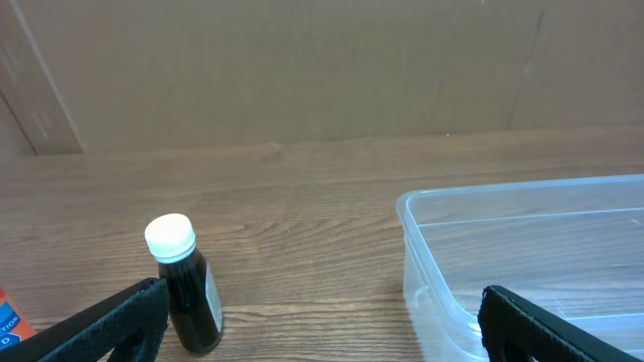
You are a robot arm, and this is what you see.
The camera is separated from the container near (x=523, y=191) by 27.6 cm.
In camera coordinates, pixel (x=122, y=143) has a depth of 61.2 cm.
Pixel (x=300, y=49) and the container near (x=523, y=191) sit about 40.2 cm from each other.
Between pixel (x=300, y=49) and pixel (x=140, y=327), the more distant from the lens is pixel (x=300, y=49).
Taking depth into account, pixel (x=122, y=143) and pixel (x=91, y=67) are 13.8 cm apart.
